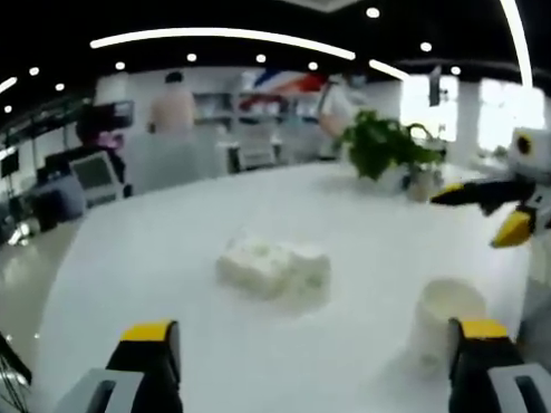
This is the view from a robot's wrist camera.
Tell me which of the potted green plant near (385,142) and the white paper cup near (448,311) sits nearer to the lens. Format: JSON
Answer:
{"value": "white paper cup"}
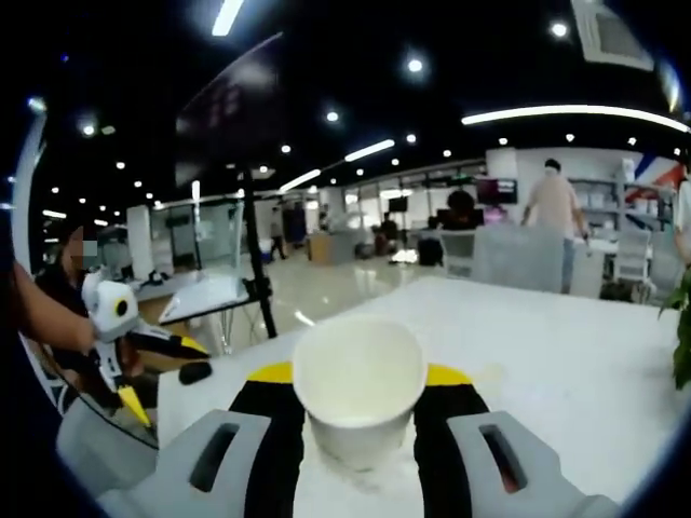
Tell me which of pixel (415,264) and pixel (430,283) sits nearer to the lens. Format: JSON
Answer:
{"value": "pixel (430,283)"}
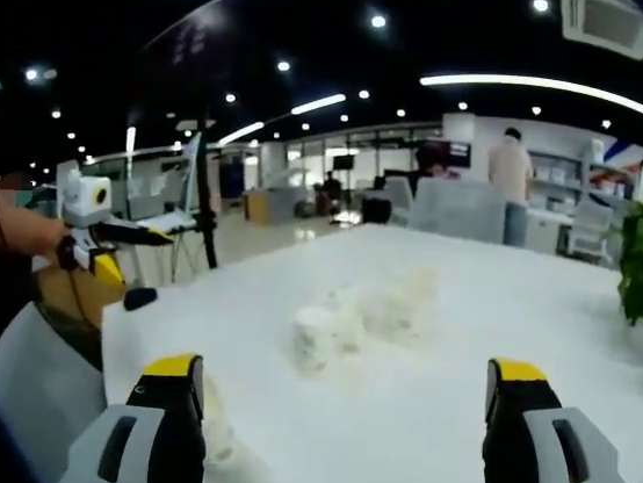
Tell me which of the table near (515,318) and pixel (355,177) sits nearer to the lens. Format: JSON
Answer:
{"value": "table near (515,318)"}
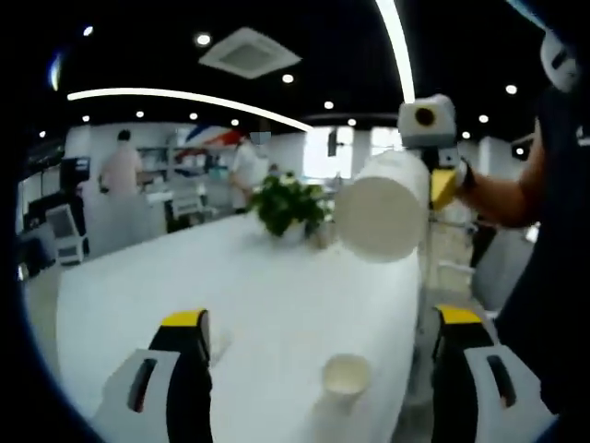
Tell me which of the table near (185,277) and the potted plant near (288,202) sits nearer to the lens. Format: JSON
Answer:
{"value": "table"}
